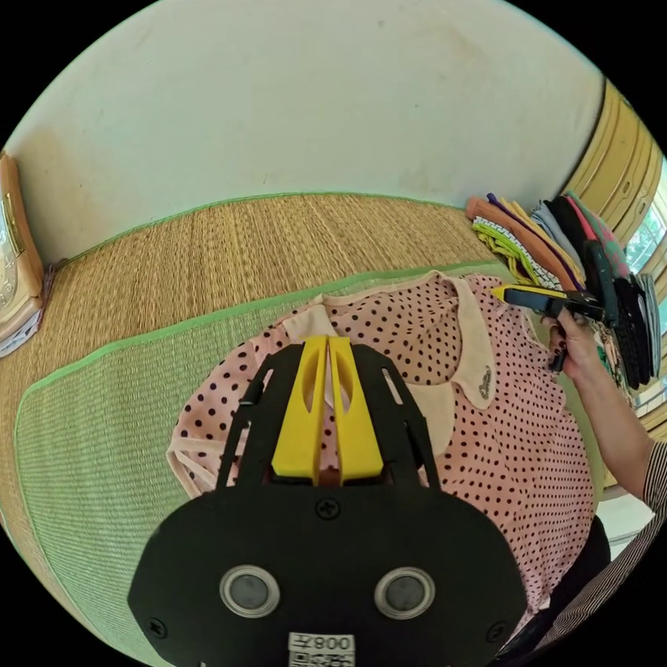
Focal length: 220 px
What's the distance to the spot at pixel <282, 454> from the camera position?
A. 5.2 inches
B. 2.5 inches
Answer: B.
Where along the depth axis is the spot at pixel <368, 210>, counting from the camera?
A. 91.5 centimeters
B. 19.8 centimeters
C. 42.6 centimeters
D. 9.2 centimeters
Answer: C.
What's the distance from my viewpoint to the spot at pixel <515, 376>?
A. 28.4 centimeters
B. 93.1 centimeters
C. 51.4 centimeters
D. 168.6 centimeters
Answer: A.
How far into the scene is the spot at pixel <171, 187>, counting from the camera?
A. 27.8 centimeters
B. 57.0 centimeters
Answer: A.
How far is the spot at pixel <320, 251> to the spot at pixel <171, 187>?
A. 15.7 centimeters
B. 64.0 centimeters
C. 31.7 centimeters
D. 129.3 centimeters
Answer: C.
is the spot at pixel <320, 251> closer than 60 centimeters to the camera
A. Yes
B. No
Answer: A.
